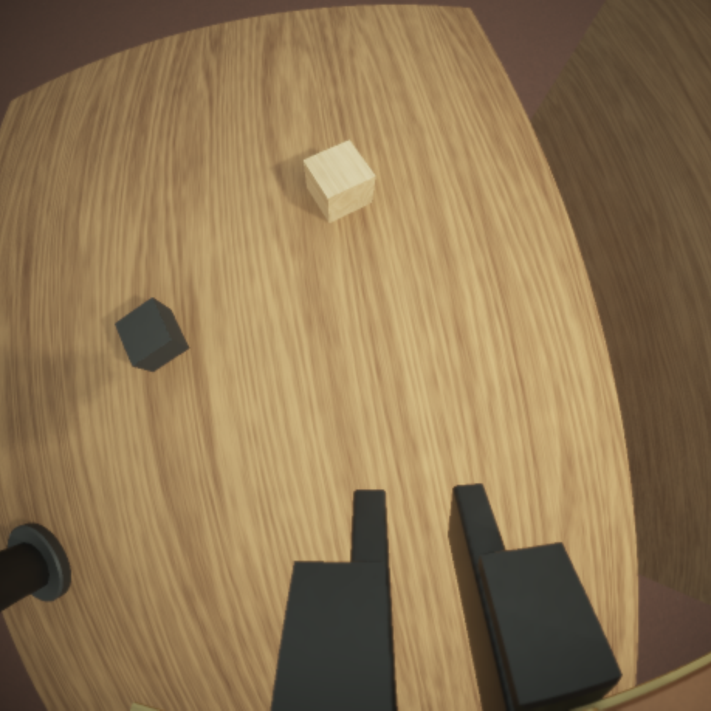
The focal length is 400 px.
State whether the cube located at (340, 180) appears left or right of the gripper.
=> Left.
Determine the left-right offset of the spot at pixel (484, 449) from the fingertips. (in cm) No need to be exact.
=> Right 9 cm.
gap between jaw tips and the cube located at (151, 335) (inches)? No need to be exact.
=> Around 12 in.
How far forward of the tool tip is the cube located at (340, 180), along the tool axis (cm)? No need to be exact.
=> Around 29 cm.
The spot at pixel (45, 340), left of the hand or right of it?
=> Left.
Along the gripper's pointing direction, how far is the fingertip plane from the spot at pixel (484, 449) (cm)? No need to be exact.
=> Around 22 cm.
